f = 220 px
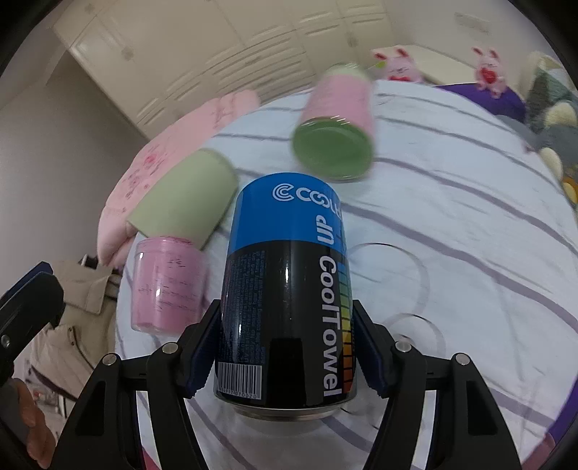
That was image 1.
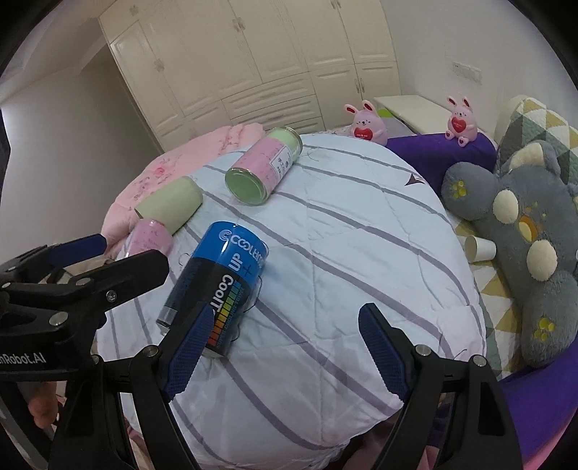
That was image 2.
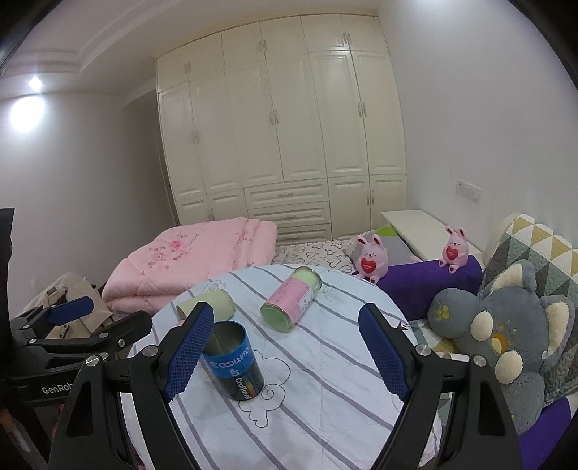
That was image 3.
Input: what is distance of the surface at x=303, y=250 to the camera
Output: 169.0 cm.
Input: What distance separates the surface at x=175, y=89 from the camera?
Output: 164.7 cm.
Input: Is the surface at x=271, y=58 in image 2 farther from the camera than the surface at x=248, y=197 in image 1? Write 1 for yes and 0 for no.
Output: 1
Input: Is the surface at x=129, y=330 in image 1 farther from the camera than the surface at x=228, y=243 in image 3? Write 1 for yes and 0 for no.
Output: 0
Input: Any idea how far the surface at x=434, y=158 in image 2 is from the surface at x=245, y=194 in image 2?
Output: 58.0 cm.
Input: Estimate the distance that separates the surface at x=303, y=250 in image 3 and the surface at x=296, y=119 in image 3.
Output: 115.5 cm.
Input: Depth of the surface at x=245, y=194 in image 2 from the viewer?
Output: 29.9 cm.
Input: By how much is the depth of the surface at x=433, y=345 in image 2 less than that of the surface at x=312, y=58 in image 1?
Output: 114.3 cm.
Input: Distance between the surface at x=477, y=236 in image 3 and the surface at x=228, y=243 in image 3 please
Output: 148.3 cm.
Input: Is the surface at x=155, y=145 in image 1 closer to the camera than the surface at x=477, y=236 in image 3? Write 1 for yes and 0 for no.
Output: 0
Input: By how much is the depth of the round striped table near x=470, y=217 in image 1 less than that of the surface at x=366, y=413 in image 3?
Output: 9.7 cm.
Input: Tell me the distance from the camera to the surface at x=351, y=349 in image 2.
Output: 14.9 cm.
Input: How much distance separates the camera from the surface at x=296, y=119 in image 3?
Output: 174.5 cm.
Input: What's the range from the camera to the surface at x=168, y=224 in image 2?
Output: 30.7 cm.
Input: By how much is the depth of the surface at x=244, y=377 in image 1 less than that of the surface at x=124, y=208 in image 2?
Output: 85.7 cm.
